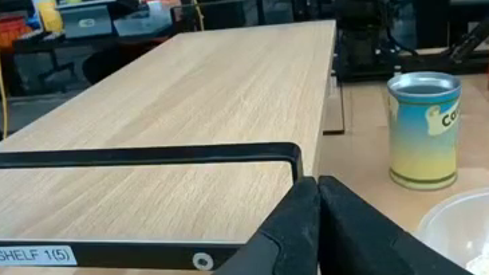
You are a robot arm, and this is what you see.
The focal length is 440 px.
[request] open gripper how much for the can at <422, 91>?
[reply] Around 6.0 cm, I'd say.
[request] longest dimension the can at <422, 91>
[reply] That's around 11.4 cm.
